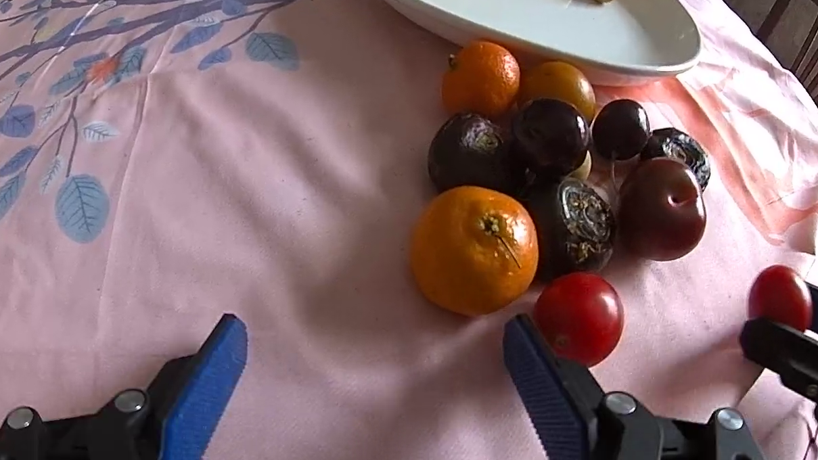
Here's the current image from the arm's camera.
<question>How much is the width of the large orange? Round it. Say it as you would aloud.</question>
<answer>four centimetres</answer>
<question>Give the 3D distance separating the pink tablecloth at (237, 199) and the red tomato at (580, 316). Round it. Say it as you would aloud.</question>
<answer>thirteen centimetres</answer>
